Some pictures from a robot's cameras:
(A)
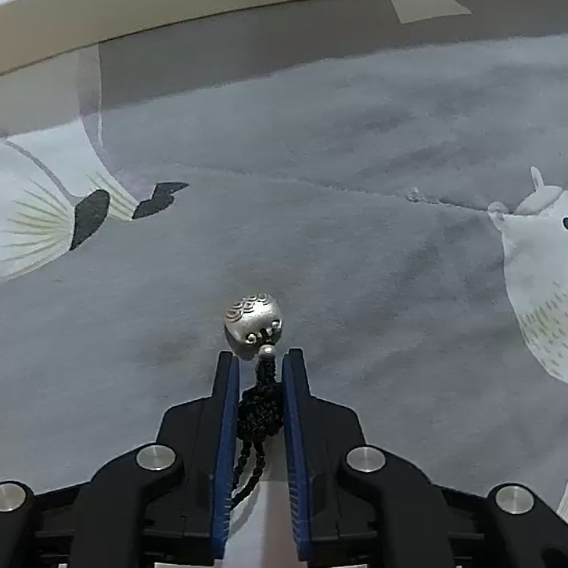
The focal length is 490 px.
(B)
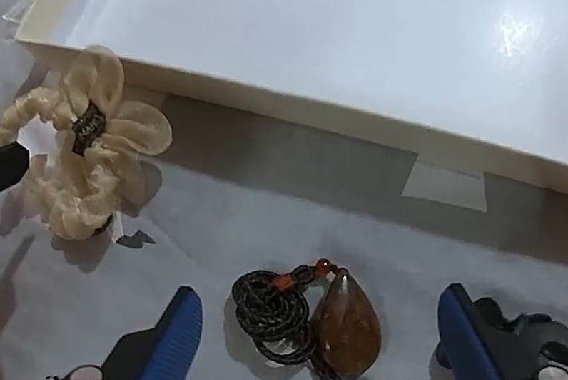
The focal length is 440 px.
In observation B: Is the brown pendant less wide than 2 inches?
Yes

